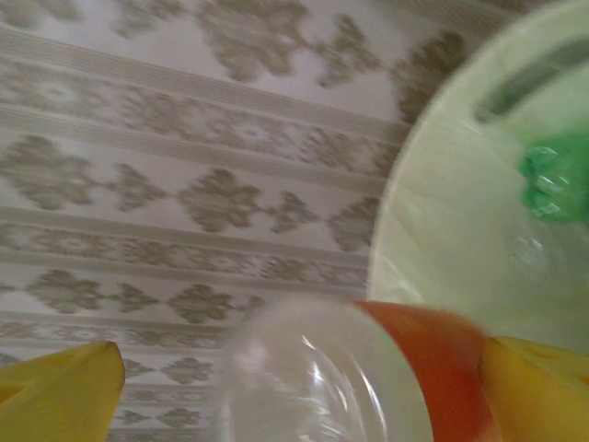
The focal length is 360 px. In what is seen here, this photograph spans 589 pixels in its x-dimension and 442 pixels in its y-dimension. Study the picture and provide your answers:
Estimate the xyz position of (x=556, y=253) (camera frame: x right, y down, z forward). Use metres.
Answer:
(0.224, 0.029, 0.308)

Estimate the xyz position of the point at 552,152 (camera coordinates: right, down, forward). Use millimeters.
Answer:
(185, -49, 257)

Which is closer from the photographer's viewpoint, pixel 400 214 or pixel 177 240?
pixel 400 214

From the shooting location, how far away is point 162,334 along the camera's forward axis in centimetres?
42.0

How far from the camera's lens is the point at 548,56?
0.213 metres

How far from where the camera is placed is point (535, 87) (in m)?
0.235

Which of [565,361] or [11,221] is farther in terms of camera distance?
[11,221]

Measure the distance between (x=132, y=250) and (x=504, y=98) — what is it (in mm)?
332

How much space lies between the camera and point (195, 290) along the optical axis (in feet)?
1.244

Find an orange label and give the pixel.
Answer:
(436, 363)

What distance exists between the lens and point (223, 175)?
29.5 centimetres

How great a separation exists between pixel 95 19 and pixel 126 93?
1.80 inches

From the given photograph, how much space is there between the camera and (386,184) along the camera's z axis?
1.046 ft

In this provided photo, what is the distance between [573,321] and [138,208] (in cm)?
39.0

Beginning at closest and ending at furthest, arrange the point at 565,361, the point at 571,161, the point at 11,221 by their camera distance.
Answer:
the point at 565,361 → the point at 571,161 → the point at 11,221

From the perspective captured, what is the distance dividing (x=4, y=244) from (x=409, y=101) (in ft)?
1.196

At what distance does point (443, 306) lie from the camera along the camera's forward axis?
0.299 meters

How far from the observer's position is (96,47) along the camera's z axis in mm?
226
